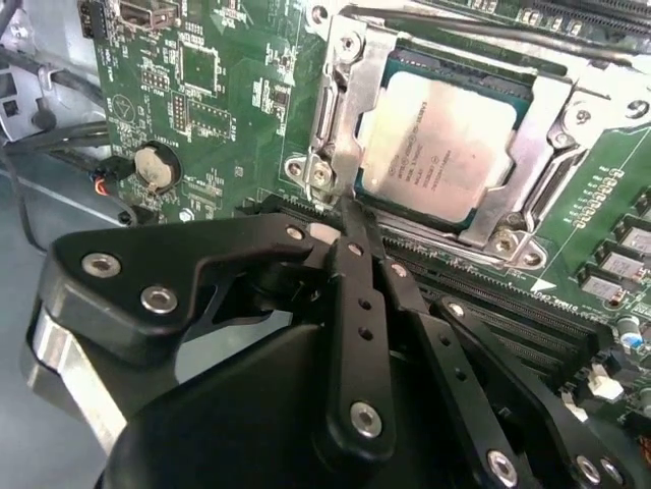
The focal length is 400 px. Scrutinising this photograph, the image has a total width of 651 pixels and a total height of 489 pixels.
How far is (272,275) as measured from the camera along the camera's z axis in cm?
10.6

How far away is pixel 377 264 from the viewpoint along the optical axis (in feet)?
0.41

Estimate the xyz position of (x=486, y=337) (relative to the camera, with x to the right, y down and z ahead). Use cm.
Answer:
(4.4, 2.6, 10.9)

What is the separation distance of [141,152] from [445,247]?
0.449 feet

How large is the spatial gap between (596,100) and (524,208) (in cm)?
3.6

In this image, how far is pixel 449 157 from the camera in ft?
0.42

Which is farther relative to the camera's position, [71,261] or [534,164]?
[534,164]

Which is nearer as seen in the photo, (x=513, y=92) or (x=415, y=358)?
(x=415, y=358)

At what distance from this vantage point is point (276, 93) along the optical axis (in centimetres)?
14.5

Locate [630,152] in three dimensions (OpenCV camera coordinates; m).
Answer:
(0.088, -0.026, 0.115)

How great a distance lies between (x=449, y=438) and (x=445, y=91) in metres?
0.09

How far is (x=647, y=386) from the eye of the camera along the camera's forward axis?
6.15 inches

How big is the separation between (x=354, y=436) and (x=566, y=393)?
0.449ft

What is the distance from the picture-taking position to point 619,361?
0.14 metres

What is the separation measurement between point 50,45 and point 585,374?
0.890 feet

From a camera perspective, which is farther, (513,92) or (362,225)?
(362,225)

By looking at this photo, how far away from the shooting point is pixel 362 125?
133 millimetres

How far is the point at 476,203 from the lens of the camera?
0.438ft

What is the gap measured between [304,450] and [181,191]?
157mm

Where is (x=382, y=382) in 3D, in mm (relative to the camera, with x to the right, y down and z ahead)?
(11, 25, 72)

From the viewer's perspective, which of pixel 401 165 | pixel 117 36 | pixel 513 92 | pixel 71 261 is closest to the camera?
pixel 71 261

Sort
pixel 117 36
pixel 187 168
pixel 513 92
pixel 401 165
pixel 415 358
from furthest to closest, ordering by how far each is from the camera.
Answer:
1. pixel 187 168
2. pixel 117 36
3. pixel 401 165
4. pixel 513 92
5. pixel 415 358

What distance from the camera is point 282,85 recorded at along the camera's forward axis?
0.14 m
